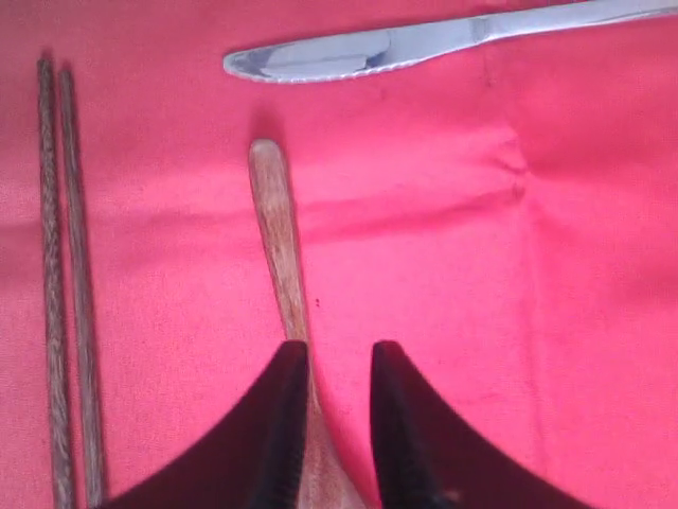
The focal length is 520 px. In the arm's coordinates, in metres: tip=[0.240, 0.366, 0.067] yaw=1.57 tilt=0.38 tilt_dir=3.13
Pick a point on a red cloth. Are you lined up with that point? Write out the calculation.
Red cloth: pixel (485, 191)
Where the gripper would land: (335, 325)
Gap right in the picture ≈ 0.058 m
Gap up in the picture ≈ 0.053 m
Picture right, in the arm's axes = (cos(yaw), sin(yaw)) = (cos(1.57), sin(1.57)) = (0.001, 1.000)
Picture up, in the arm's axes = (-sin(yaw), cos(yaw)) = (-1.000, 0.001)
Move = gap right × picture right + gap up × picture up = 0.058 × (0.001, 1.000) + 0.053 × (-1.000, 0.001) = (-0.053, 0.058) m
Target = tip + move = (0.240, 0.366) + (-0.053, 0.058) = (0.187, 0.424) m
Length of the move = √((-0.053)² + 0.058²) = 0.079 m
Lined up (within 0.02 m)? 0.079 ≥ 0.02, so no
